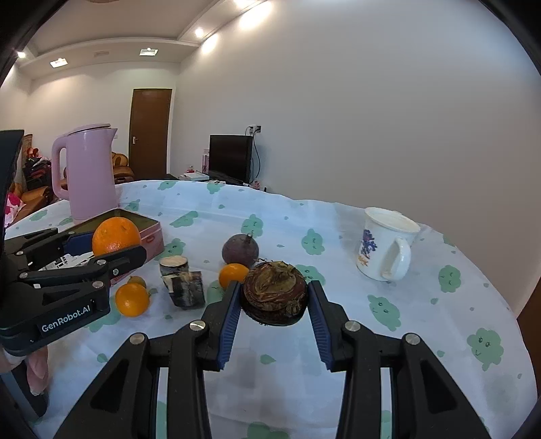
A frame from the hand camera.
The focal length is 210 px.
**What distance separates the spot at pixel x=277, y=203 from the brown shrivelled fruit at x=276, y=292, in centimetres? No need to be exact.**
34 cm

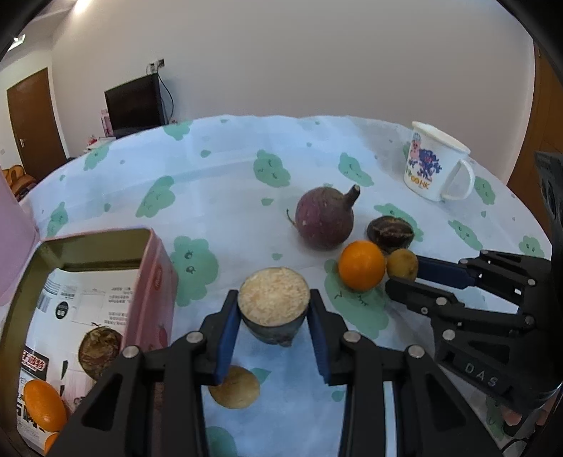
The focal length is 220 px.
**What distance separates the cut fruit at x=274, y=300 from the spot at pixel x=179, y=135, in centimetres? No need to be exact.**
26 cm

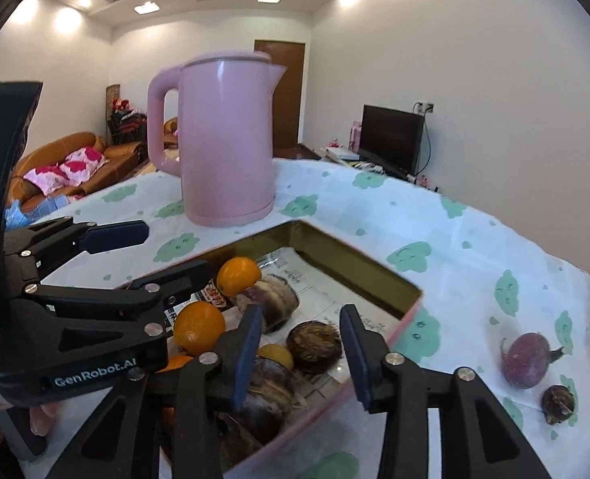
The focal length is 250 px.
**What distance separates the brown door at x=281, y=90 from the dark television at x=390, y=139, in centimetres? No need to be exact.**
285 cm

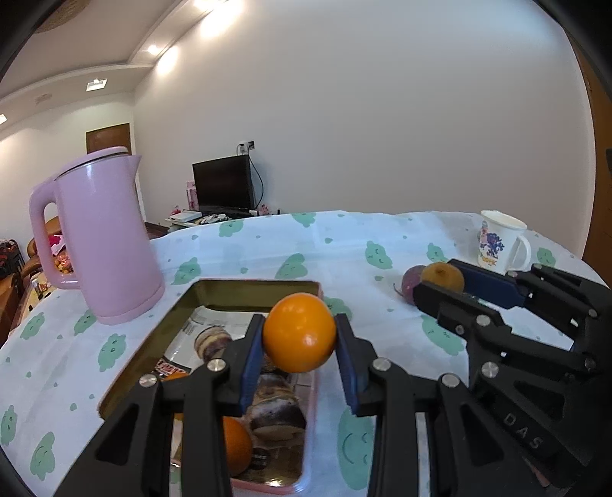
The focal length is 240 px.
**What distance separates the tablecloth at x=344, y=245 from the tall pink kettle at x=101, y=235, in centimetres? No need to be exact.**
37 cm

